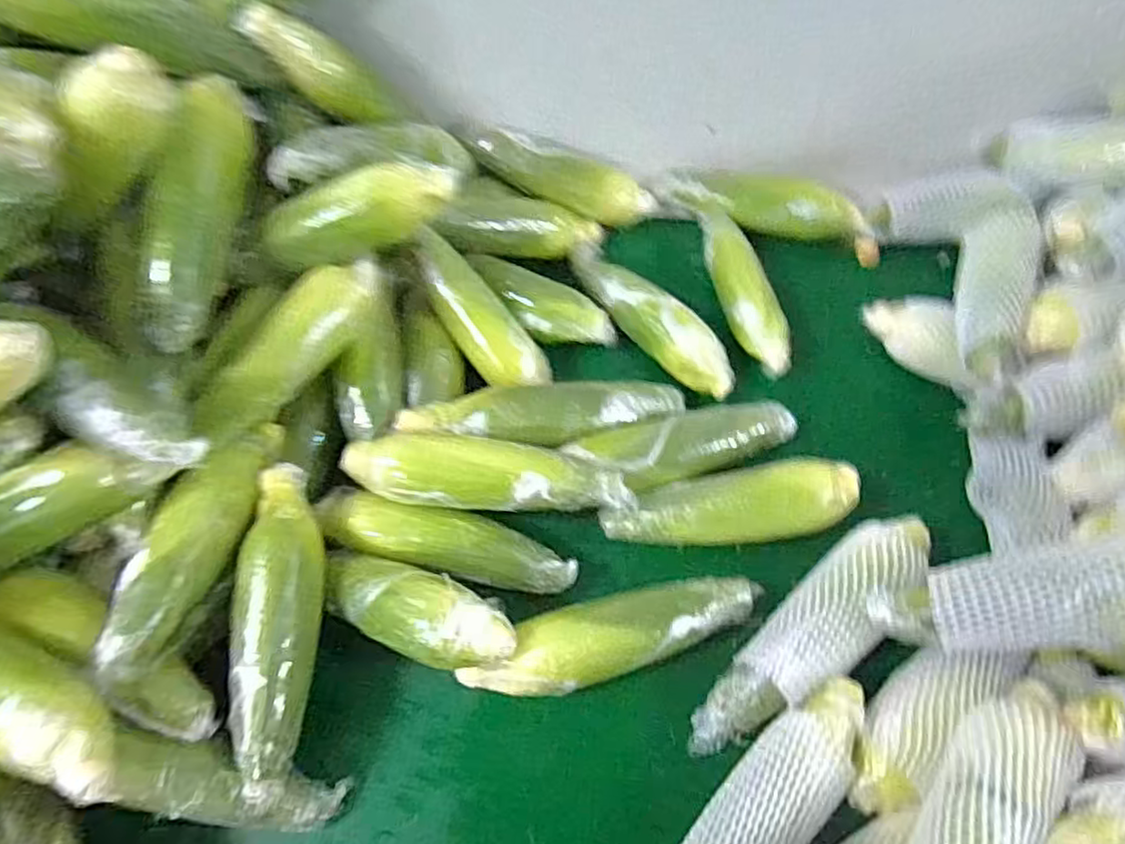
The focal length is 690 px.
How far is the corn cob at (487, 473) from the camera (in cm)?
60.3
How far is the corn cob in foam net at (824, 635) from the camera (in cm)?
58.6
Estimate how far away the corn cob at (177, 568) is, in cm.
55.8
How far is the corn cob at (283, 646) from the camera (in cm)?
55.3
